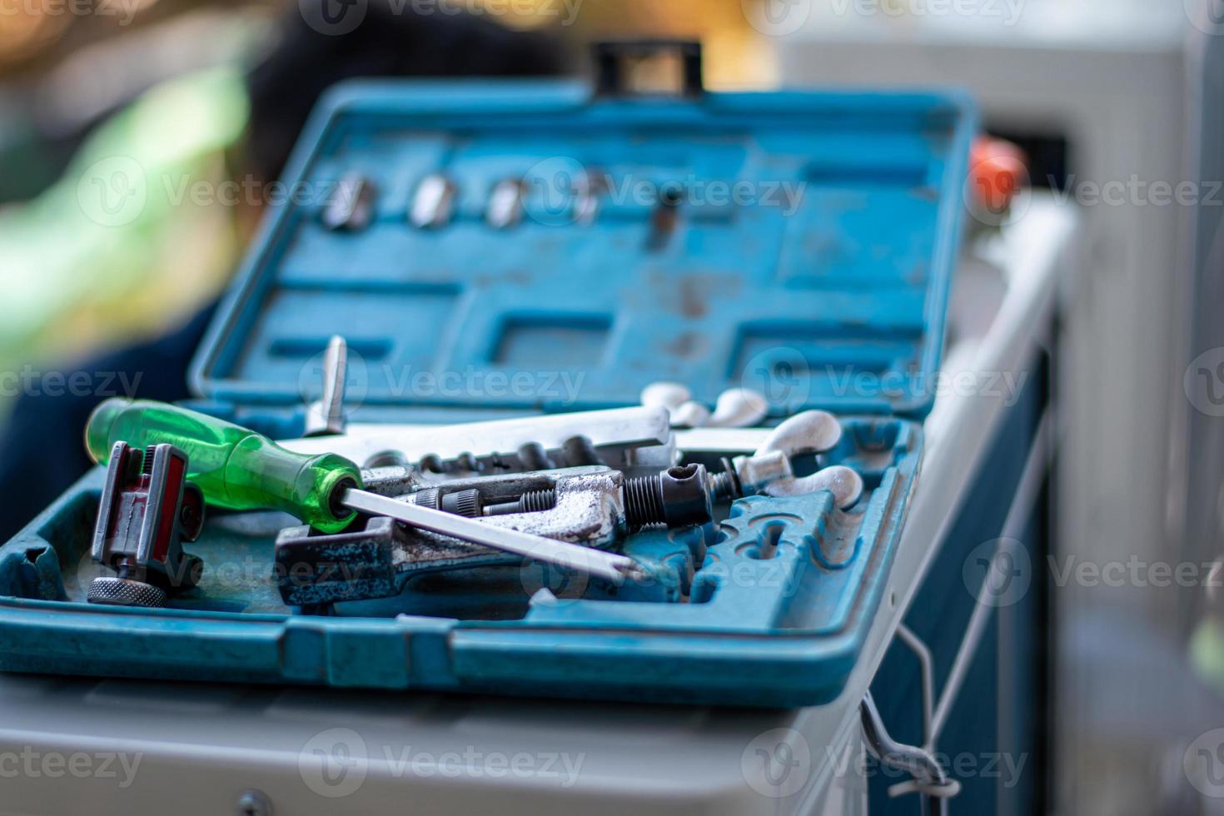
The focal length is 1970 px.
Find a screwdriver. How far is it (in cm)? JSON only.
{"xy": [305, 481], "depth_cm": 66.8}
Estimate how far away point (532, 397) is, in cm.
81.6
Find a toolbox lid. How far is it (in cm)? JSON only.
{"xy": [607, 252], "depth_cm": 91.2}
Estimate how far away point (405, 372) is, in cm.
86.4
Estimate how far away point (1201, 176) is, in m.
1.250
